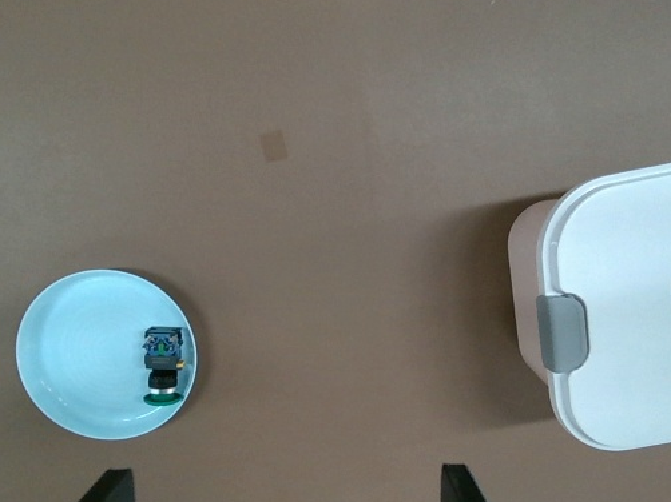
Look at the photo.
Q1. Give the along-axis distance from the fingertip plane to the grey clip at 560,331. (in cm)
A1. Still 25.5 cm.

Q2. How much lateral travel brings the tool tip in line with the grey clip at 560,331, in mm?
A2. Approximately 202 mm right.

